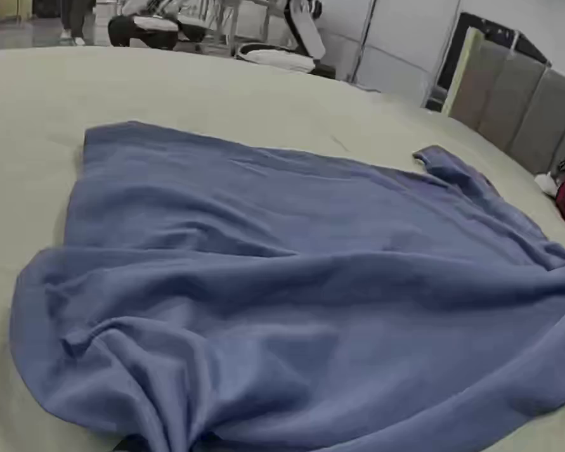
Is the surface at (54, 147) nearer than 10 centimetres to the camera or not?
no
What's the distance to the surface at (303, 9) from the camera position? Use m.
2.352 metres
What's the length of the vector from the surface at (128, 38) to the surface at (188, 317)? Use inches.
145.9 inches
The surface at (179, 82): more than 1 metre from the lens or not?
no
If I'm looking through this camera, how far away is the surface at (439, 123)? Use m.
1.056 metres
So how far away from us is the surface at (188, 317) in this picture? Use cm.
16.7 centimetres
